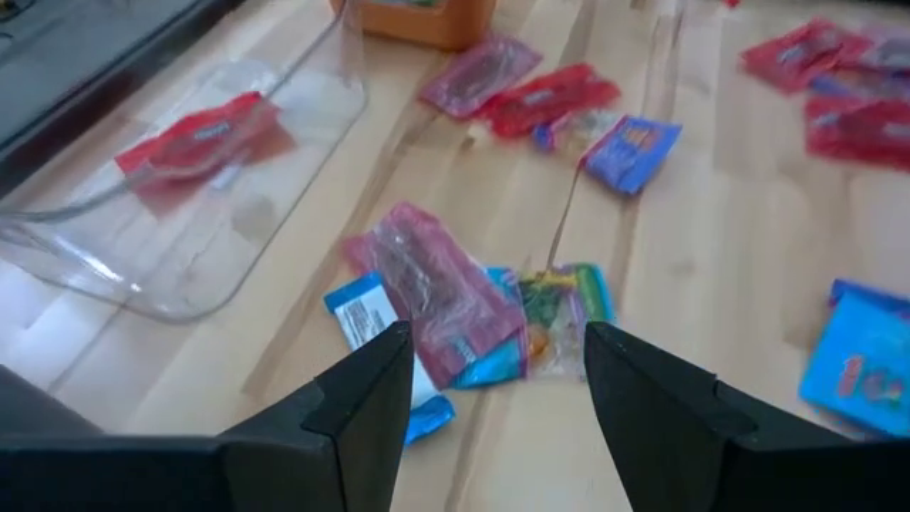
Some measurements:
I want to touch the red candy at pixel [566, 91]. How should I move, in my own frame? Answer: 74mm right / 57mm up / 290mm forward
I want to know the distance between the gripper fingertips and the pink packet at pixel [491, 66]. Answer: about 327mm
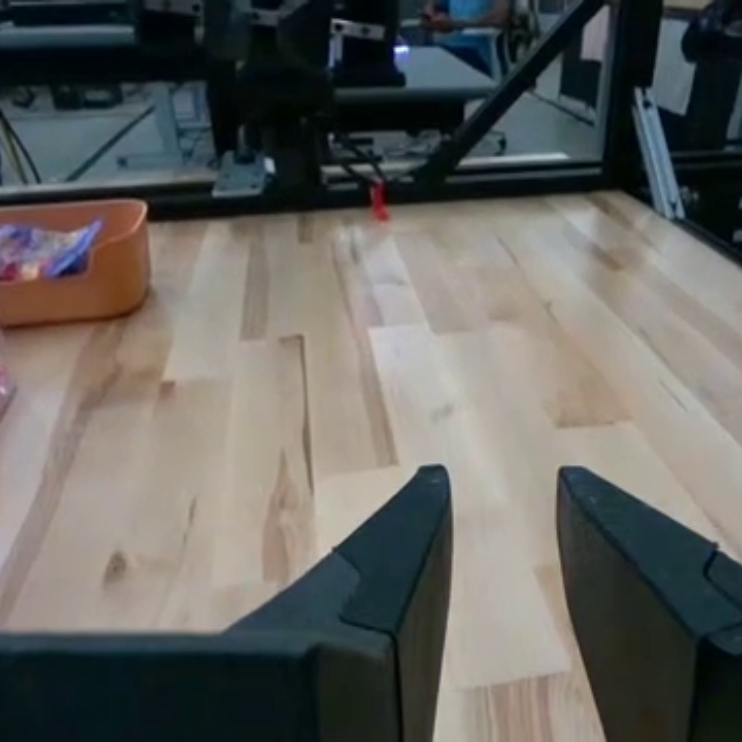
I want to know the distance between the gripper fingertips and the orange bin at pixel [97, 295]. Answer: about 442mm
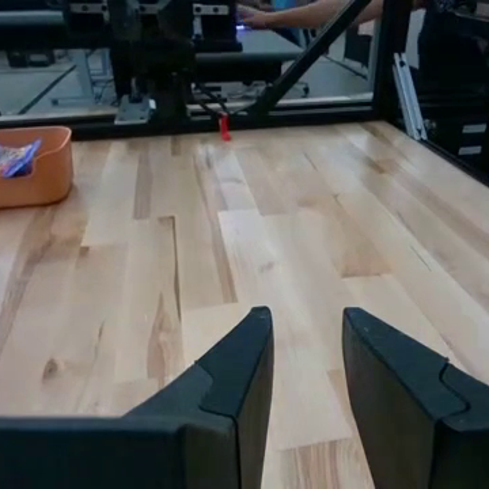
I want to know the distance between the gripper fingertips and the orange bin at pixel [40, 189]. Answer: about 442mm
